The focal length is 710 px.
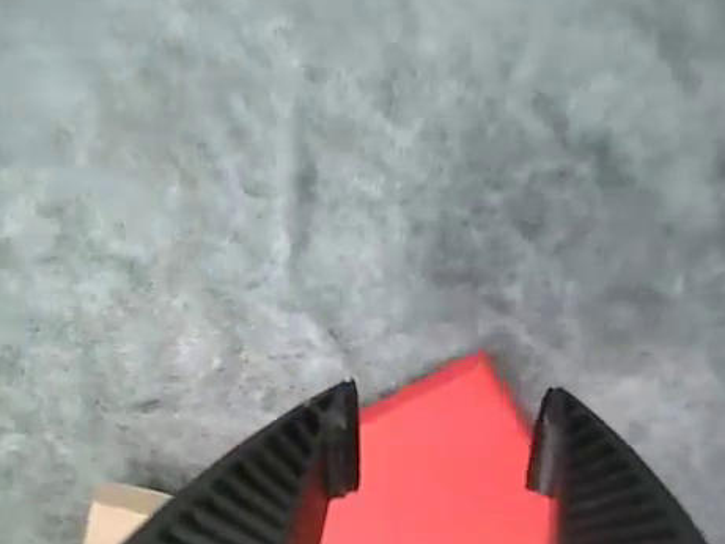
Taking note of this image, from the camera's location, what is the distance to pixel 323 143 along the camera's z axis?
0.15 metres

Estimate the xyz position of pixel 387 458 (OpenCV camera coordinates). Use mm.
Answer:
(6, 43, 162)

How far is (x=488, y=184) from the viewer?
5.76 inches

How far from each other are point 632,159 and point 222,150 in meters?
0.08

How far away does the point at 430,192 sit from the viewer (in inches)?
5.85

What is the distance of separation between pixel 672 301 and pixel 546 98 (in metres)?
0.05

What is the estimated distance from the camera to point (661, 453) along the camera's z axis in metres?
0.16

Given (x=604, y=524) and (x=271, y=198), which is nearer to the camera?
(x=604, y=524)

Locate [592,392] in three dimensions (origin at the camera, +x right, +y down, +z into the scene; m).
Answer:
(0.052, 0.027, 0.158)

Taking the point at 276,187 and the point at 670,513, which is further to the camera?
the point at 276,187

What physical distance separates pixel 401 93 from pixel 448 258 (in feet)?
0.12

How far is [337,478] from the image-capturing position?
0.12m

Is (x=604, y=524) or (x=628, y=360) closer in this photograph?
(x=604, y=524)

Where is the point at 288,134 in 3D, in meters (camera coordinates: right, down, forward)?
(-0.015, -0.028, 0.148)

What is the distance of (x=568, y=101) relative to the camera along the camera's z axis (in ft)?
0.46

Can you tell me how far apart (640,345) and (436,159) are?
0.06 meters

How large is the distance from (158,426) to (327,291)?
0.184 feet

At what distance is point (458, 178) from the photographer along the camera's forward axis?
147 millimetres

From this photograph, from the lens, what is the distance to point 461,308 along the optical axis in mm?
156

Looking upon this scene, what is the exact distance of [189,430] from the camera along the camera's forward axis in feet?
0.57
